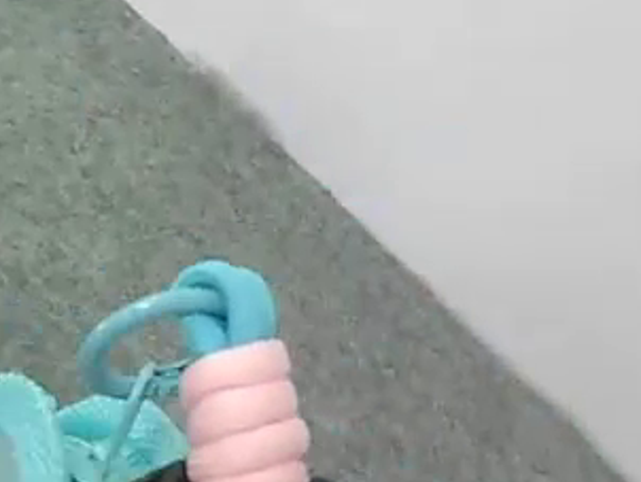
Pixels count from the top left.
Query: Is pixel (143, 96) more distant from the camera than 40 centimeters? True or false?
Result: true
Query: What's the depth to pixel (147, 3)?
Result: 62.0 centimeters
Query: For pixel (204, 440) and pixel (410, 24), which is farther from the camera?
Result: pixel (410, 24)
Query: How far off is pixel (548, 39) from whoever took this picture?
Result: 50.8 centimeters
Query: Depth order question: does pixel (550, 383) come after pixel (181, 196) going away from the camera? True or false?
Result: true
